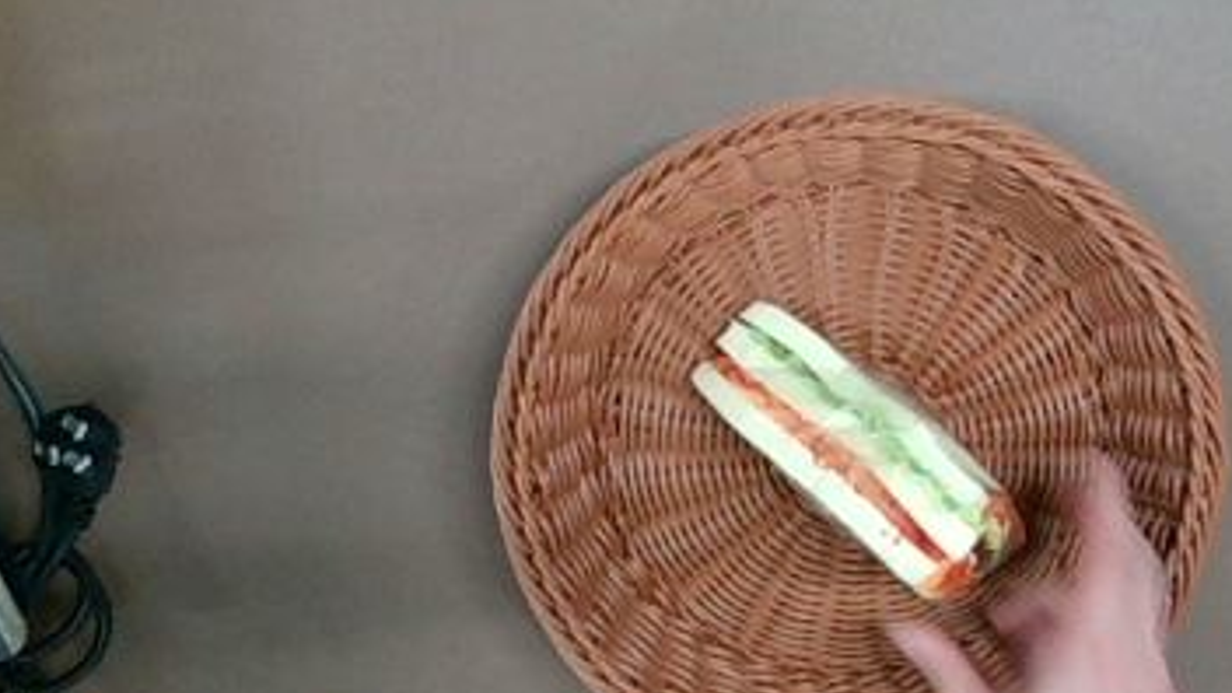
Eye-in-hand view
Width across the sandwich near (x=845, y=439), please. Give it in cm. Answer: 5.5 cm
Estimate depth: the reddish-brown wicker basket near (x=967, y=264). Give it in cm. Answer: Approximately 56.9 cm.
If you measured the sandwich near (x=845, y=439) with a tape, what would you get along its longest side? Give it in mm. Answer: Somewhere around 142 mm.
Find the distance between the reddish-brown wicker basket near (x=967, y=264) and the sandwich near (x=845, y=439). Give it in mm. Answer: About 100 mm apart.
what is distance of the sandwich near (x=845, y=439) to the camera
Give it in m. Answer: 0.529 m or so.
